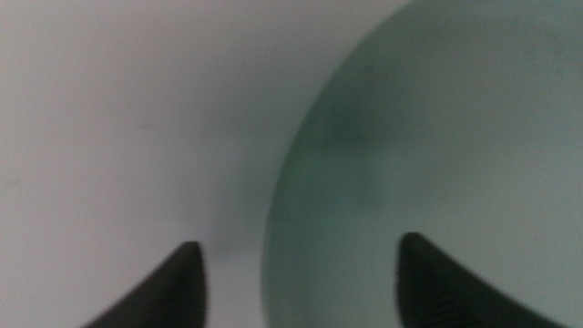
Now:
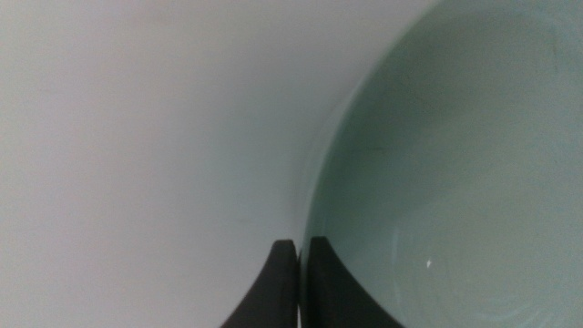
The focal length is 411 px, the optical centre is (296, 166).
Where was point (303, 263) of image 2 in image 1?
on the gripper
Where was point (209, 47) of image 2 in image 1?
out of view
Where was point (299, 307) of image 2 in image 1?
on the gripper
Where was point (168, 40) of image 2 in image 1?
out of view
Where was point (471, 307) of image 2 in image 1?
out of view
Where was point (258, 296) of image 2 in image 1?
on the gripper
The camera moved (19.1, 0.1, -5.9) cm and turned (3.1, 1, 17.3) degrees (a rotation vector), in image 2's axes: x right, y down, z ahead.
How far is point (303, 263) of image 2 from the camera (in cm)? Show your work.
Match in image 1: it moves with the camera, so can't triangulate
Depth by eye ≈ 11.5 cm
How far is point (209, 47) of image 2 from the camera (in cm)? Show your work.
Match in image 1: out of view, so can't triangulate
Depth by eye ≈ 24.0 cm
